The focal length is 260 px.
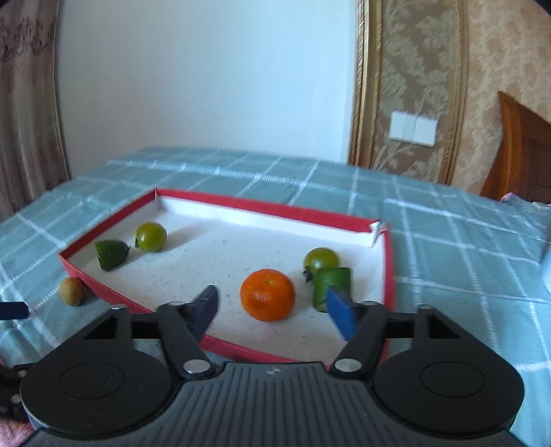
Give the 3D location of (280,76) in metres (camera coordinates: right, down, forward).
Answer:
(0.023, -0.493, 0.727)

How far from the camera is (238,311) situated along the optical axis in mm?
208

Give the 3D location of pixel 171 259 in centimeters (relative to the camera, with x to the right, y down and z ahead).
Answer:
(-10.8, 3.3, 25.9)

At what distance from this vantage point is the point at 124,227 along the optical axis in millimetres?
297

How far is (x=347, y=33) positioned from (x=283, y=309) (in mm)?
855

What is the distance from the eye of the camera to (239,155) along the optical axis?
1.997 feet

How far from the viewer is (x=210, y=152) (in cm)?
64.2

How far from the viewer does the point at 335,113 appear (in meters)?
0.77

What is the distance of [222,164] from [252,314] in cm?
42.6

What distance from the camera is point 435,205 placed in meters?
0.41

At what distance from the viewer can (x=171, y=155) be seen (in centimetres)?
62.1

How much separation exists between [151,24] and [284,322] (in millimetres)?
1026

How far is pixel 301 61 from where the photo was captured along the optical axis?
69.4 centimetres

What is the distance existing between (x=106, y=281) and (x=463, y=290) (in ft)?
1.26

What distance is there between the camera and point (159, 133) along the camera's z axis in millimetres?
848

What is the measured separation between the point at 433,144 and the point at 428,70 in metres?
0.25

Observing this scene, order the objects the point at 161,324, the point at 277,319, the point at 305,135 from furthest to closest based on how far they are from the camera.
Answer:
the point at 305,135, the point at 277,319, the point at 161,324

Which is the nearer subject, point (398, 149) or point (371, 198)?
point (371, 198)

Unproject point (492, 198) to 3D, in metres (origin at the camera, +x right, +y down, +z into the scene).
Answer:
(0.861, -0.122, 0.730)

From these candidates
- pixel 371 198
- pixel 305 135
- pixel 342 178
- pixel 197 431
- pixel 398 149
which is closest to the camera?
pixel 197 431

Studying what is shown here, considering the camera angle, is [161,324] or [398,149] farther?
[398,149]

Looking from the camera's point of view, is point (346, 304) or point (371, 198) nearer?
point (346, 304)

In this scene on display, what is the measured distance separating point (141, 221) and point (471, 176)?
1.10 meters
